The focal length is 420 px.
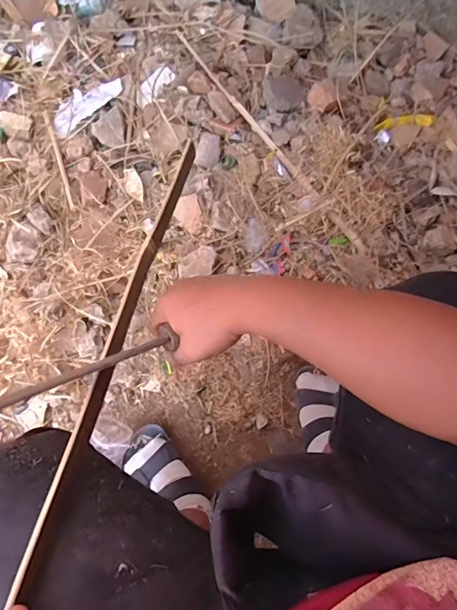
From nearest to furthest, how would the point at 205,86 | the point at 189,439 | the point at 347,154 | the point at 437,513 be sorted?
the point at 437,513
the point at 189,439
the point at 347,154
the point at 205,86

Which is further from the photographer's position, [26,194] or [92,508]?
[26,194]

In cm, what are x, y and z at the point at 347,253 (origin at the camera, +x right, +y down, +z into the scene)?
(23.4, -10.1, 83.2)

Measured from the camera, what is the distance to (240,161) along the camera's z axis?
0.915 m

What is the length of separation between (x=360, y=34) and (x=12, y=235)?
940 millimetres

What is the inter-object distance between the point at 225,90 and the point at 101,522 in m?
0.897

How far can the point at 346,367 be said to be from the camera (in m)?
0.350

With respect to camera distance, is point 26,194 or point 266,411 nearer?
point 266,411

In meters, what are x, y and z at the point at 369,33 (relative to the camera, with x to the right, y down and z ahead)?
(0.342, -0.657, 1.040)

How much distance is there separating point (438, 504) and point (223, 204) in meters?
0.652

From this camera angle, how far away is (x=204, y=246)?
0.821 m

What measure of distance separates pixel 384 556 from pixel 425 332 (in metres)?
0.178

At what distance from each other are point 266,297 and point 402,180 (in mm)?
642

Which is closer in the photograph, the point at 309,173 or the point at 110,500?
the point at 110,500

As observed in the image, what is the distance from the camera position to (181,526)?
0.409 meters

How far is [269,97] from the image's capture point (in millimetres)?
917

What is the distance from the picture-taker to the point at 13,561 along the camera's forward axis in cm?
32.2

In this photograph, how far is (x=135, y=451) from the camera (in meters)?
0.739

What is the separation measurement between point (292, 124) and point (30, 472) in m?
0.834

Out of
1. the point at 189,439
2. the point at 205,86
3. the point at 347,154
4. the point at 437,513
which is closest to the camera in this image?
the point at 437,513

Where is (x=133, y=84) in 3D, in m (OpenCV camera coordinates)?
(-0.216, -0.501, 0.980)

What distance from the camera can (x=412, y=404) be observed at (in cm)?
33.1

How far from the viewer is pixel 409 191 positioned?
0.853 meters
